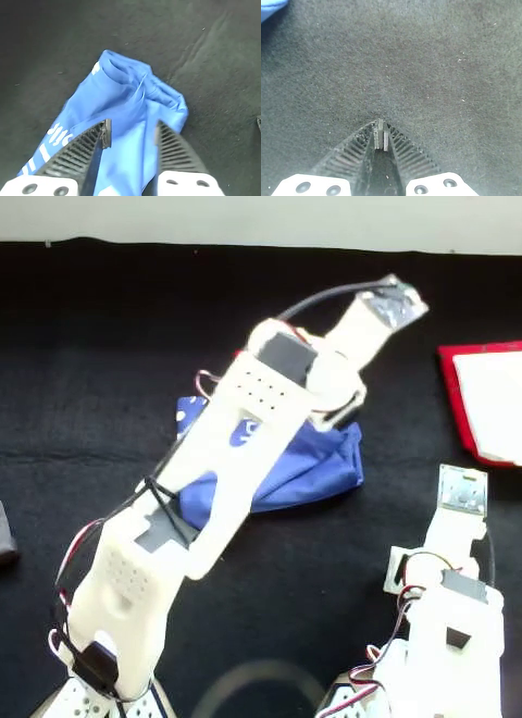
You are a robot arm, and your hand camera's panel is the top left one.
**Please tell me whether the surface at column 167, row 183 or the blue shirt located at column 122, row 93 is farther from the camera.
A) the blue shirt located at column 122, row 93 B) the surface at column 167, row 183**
A

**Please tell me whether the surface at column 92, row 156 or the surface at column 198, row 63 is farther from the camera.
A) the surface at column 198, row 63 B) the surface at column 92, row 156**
A

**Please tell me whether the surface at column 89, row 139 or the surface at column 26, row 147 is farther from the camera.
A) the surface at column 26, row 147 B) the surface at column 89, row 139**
A

